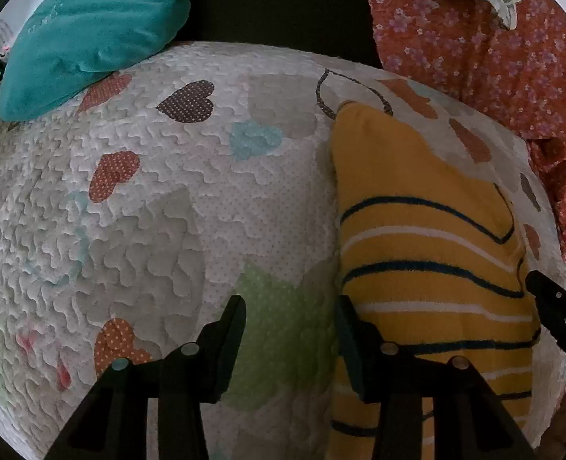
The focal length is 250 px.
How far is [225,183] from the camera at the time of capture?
197 millimetres

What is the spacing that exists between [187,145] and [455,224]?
0.234 m

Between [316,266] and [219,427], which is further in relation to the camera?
[316,266]

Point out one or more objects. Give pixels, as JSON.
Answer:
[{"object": "teal plush cushion", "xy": [88, 37]}]

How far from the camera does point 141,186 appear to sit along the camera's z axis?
191 millimetres

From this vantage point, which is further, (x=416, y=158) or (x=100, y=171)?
(x=100, y=171)

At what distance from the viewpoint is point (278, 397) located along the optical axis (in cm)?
12.8

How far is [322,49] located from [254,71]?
0.162m

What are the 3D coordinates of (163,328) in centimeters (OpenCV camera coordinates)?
(-8.0, 6.5, 14.0)

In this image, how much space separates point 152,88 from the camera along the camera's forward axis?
0.819 feet

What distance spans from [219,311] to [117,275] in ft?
0.280

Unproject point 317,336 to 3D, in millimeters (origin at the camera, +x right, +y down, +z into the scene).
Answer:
(22, 69, 148)

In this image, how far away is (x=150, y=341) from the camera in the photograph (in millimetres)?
135

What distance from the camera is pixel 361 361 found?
0.070 metres

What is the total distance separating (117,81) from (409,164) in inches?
15.49

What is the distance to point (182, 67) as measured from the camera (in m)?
0.273

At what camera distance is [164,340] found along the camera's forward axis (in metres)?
0.136

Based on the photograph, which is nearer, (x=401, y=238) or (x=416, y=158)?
(x=401, y=238)
